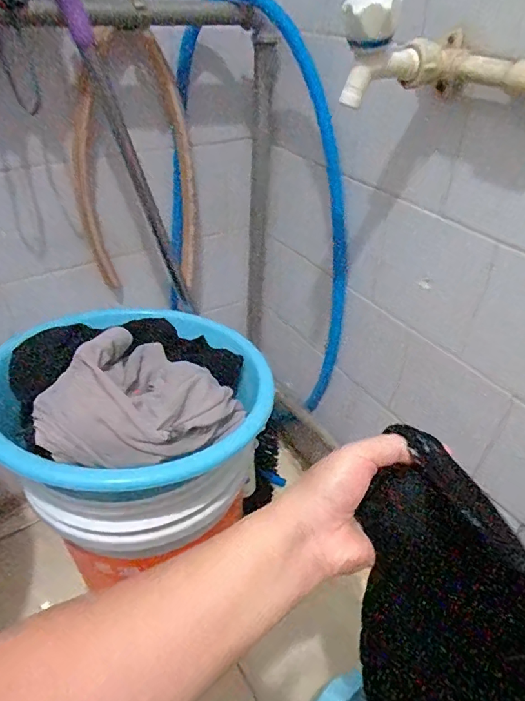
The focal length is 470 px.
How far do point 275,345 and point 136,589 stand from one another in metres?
0.67

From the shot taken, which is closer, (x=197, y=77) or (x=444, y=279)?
(x=444, y=279)

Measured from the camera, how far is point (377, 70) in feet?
1.34

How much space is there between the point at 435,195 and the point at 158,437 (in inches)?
15.54

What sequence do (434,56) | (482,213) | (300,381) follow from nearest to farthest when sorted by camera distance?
(434,56) → (482,213) → (300,381)

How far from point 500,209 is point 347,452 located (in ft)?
1.04

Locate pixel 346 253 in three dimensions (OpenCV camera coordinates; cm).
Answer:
(12.0, -13.7, 67.2)

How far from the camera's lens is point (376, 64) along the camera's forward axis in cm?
40.6

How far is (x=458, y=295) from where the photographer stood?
0.56 metres

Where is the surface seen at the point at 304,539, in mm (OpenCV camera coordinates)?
(26, 116, 291)

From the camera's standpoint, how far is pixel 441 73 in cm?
43.5

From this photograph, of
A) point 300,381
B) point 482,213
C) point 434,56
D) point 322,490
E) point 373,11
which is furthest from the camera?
point 300,381

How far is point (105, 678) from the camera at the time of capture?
0.872 ft

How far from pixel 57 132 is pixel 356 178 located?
15.60 inches

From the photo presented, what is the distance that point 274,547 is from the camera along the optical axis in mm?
287

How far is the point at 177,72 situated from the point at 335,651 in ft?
2.88

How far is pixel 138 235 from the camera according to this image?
29.69 inches

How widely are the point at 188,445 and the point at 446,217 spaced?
1.232 feet

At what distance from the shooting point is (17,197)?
0.66m

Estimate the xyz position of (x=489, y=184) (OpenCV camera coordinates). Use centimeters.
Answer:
(22.3, -16.3, 46.6)

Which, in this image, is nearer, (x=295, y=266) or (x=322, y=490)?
(x=322, y=490)

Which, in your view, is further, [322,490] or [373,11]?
[373,11]

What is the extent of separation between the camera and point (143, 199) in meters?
0.74
